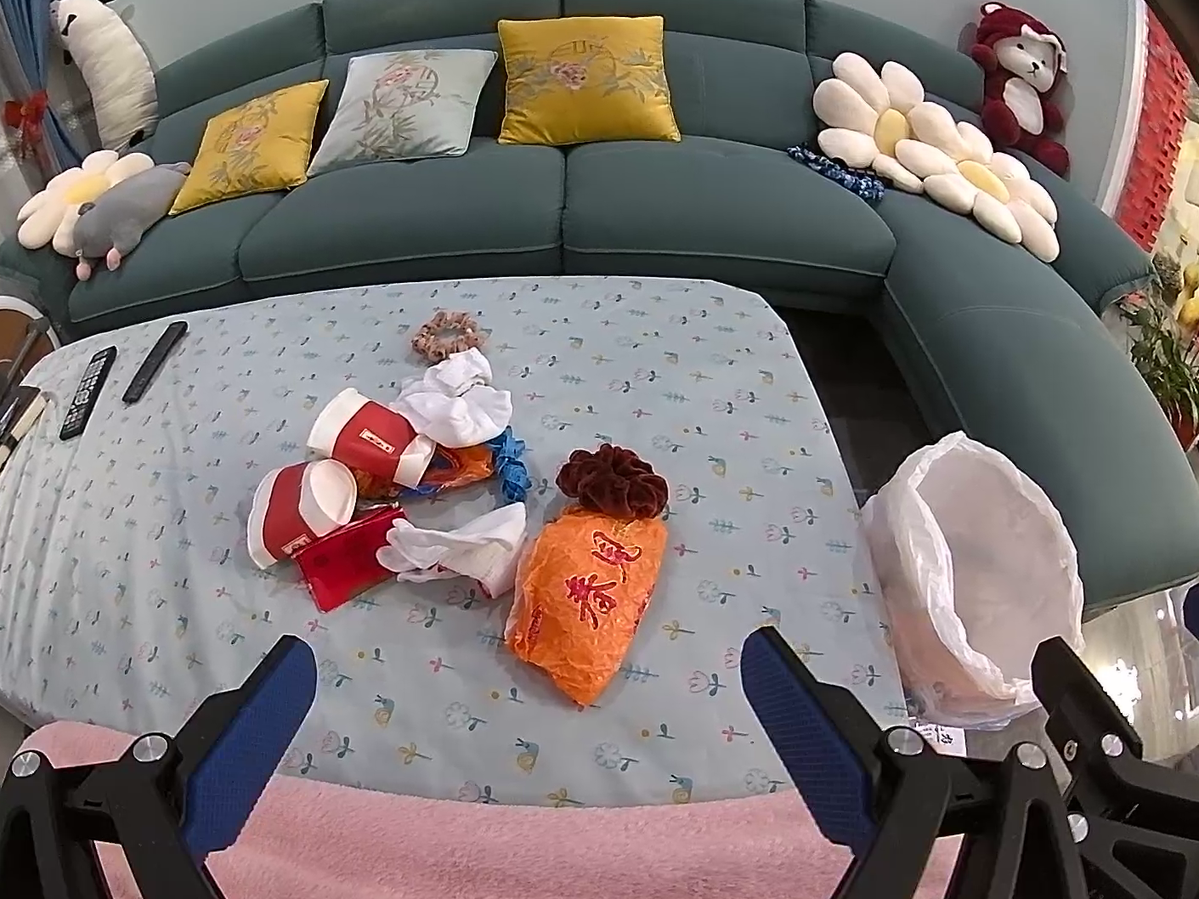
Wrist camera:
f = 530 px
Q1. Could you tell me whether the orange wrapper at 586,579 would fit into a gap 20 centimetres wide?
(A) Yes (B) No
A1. A

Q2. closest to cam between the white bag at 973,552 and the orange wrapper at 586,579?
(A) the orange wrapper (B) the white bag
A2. A

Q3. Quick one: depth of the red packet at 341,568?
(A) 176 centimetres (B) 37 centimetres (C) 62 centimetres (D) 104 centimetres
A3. B

